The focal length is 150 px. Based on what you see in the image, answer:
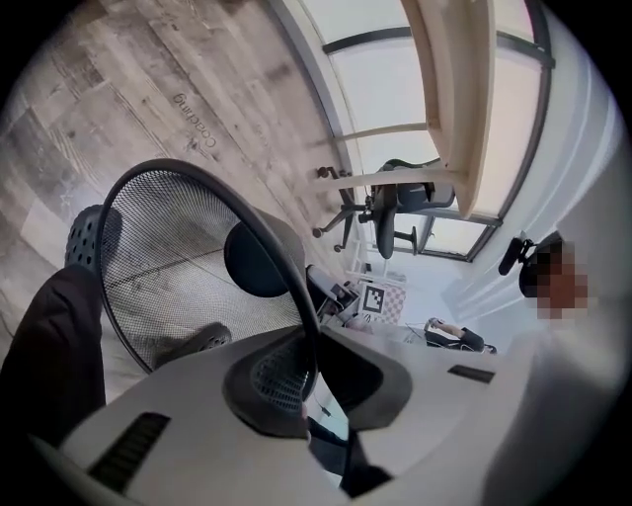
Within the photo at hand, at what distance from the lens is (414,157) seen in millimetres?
1076

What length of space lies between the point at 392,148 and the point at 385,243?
1.01 meters

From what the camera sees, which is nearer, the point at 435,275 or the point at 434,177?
the point at 434,177

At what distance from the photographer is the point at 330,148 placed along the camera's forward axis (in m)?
0.95

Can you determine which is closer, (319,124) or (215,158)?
(215,158)

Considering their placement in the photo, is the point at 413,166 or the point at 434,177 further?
the point at 413,166

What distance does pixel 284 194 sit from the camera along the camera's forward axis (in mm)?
663

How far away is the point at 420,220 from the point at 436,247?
2.099 feet

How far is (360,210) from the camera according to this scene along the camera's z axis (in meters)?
1.01

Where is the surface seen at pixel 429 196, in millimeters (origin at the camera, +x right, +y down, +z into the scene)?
(539, -267, 561)

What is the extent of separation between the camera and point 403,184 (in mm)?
892

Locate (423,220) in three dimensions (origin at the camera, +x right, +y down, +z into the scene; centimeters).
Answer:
(138.1, -41.2, 158.9)

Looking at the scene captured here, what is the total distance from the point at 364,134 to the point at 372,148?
470 mm

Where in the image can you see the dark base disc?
(255, 260)

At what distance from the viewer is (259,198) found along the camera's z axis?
1.803 ft

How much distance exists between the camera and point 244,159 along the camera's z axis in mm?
456

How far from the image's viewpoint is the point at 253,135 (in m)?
0.46

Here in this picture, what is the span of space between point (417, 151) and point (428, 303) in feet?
8.69
